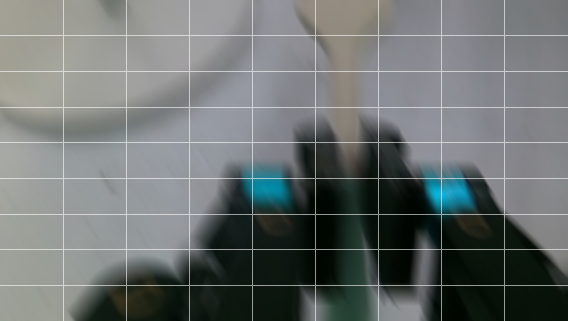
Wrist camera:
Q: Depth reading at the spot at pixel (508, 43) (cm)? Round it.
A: 25cm.
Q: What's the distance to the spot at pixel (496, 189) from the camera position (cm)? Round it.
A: 20cm.
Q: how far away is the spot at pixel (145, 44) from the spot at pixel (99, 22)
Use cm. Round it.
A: 5cm.
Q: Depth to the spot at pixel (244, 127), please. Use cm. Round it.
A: 24cm.
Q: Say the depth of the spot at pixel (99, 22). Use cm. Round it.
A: 28cm.
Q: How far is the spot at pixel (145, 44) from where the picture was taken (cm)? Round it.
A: 26cm.
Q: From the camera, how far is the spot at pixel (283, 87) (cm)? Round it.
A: 25cm.
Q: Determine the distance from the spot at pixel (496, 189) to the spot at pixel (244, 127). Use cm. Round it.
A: 15cm.
